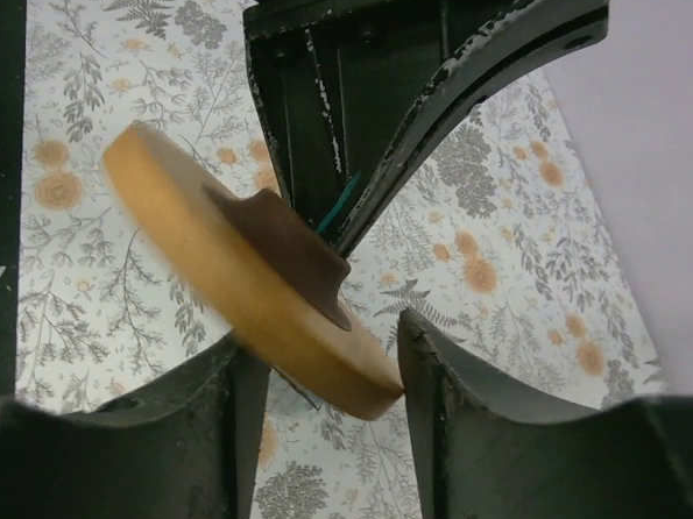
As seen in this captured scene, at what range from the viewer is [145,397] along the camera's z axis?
3.15 inches

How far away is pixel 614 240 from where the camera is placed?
645 mm

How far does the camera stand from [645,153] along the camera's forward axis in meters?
0.596

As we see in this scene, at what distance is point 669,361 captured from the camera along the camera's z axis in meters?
0.587

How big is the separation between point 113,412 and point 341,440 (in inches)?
15.02

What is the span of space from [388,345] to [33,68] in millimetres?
455

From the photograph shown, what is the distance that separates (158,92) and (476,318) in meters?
0.431

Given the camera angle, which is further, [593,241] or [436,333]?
[593,241]

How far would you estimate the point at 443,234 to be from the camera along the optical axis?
1.795ft

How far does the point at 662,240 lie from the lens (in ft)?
1.922

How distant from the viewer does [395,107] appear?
138mm

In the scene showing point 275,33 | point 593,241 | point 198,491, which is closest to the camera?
point 198,491

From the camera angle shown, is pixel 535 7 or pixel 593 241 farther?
pixel 593 241

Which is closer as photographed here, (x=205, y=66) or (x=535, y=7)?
(x=535, y=7)

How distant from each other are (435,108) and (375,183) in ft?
0.091

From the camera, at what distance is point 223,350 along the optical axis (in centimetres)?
10.7

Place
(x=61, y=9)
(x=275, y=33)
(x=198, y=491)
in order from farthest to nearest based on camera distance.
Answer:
(x=61, y=9) → (x=275, y=33) → (x=198, y=491)

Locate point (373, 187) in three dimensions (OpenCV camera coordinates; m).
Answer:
(0.008, -0.022, 0.143)

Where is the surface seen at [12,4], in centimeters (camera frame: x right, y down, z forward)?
(-34.7, -26.6, 46.9)

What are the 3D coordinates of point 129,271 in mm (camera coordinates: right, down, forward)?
(-198, 11, 413)

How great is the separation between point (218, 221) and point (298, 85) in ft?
0.227

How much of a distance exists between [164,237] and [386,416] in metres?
0.391

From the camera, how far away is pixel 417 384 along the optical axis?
0.113 metres
